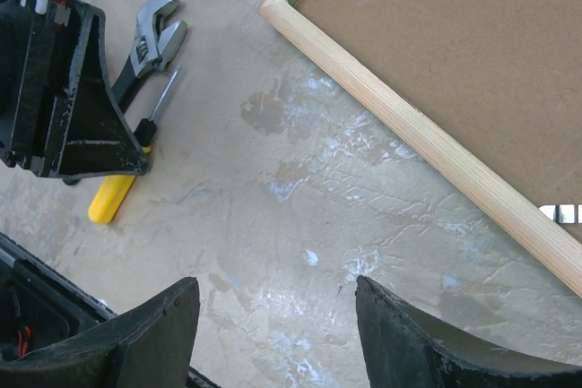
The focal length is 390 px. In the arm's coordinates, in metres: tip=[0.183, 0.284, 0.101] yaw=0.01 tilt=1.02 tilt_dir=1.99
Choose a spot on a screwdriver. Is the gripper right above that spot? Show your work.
Screwdriver: at (108, 211)
Where the gripper would land: (356, 278)
Error right in the picture ≈ -0.208 m
Error up in the picture ≈ 0.048 m
Picture right, in the arm's axes = (cos(yaw), sin(yaw)) = (cos(0.01), sin(0.01)) = (1.000, 0.010)
Picture up, in the arm's axes = (-sin(yaw), cos(yaw)) = (-0.010, 1.000)
Move = error right × picture right + error up × picture up = -0.208 × (1.000, 0.010) + 0.048 × (-0.010, 1.000) = (-0.208, 0.046) m
New position = tip + move = (0.183, 0.284) + (-0.208, 0.046) = (-0.025, 0.330) m
Distance to move = √((-0.208)² + 0.046²) = 0.213 m
Lined up (within 0.02 m)? 0.213 ≥ 0.02, so no
